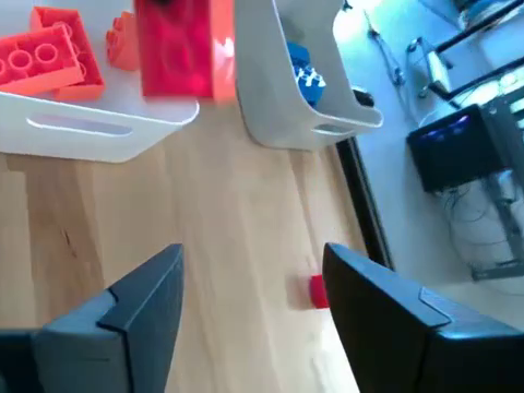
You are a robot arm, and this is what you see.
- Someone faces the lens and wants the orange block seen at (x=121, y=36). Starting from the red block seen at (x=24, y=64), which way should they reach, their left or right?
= left
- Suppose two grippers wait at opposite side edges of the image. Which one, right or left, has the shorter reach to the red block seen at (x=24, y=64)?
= left
